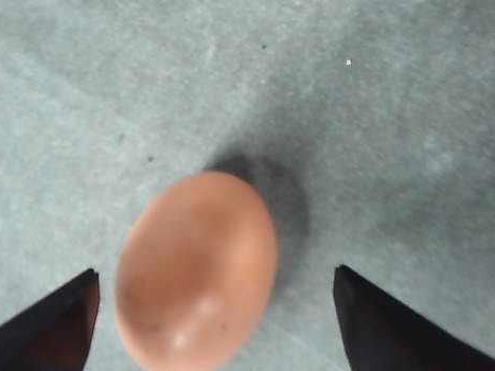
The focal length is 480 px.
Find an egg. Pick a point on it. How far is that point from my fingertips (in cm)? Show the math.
Where the fingertips would meet: pixel (220, 283), depth ≈ 12.3 cm
Egg: pixel (197, 265), depth ≈ 11.6 cm
Ahead = object depth - fingertip depth = 11.6 - 12.3 = -0.7 cm
Right of the fingertips ≈ -0.6 cm
Down from the fingertips ≈ -0.6 cm
Total distance = sqrt(ahead^2 + right^2 + down^2) = sqrt((-0.7)^2 + (-0.6)^2 + (-0.6)^2) = 1.1 cm
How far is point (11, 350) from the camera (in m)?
0.082
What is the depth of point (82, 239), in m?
0.162
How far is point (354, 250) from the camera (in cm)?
14.5
